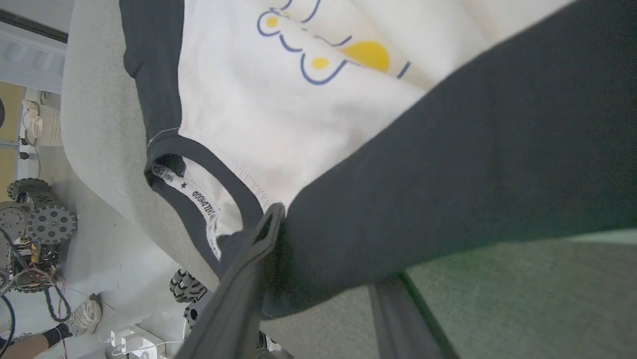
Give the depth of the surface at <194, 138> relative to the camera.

17.2 centimetres

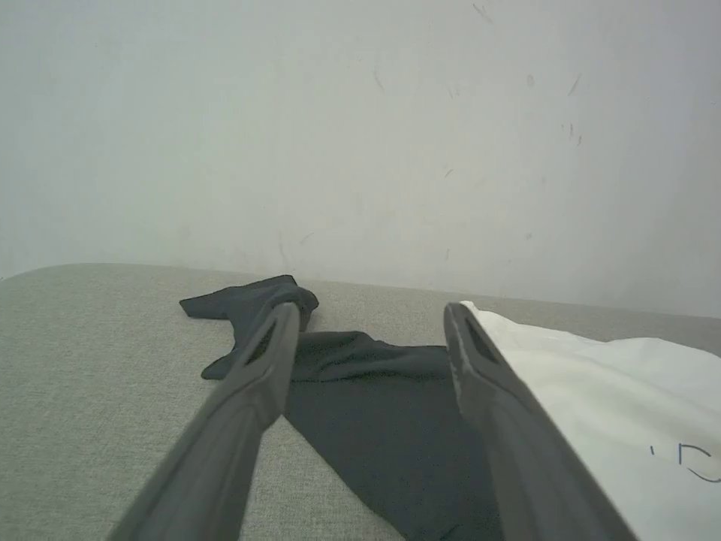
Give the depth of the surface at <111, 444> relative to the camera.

22.4 centimetres

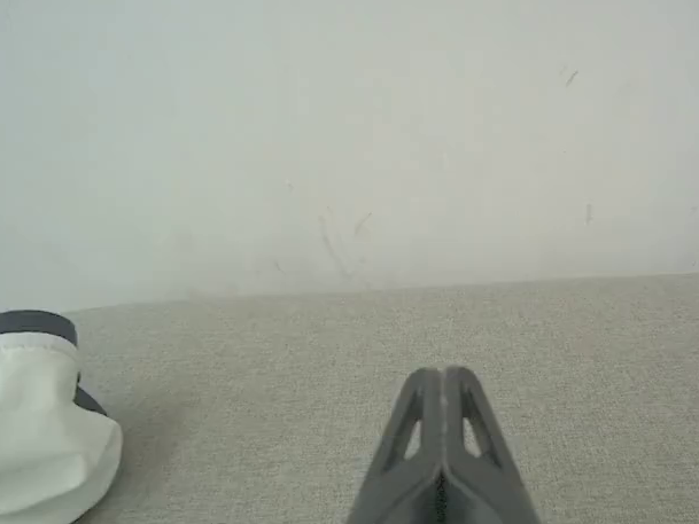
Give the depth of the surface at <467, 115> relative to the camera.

51.5 centimetres

